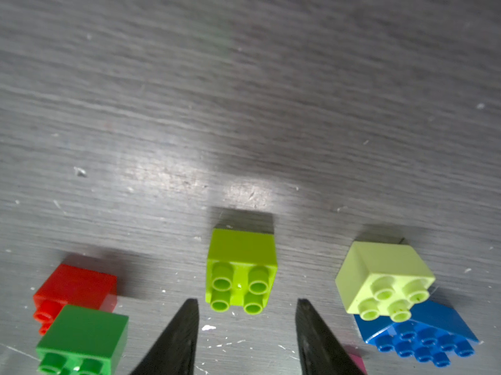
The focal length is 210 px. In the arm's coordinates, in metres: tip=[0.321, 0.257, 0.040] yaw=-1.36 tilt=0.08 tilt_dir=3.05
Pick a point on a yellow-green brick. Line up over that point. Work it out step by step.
Yellow-green brick: pixel (242, 269)
Spot straight below the gripper: (254, 298)
Error right in the picture ≈ -0.006 m
Error up in the picture ≈ 0.016 m
Picture right, in the arm's axes = (cos(yaw), sin(yaw)) = (cos(-1.36), sin(-1.36)) = (0.209, -0.978)
Picture up, in the arm's axes = (-sin(yaw), cos(yaw)) = (0.978, 0.209)
Move = error right × picture right + error up × picture up = -0.006 × (0.209, -0.978) + 0.016 × (0.978, 0.209) = (0.014, 0.009) m
Target = tip + move = (0.321, 0.257) + (0.014, 0.009) = (0.335, 0.266) m
Distance to move = √(0.014² + 0.009²) = 0.017 m
Already lined up (within 0.02 m)? 0.017 < 0.02, so yes
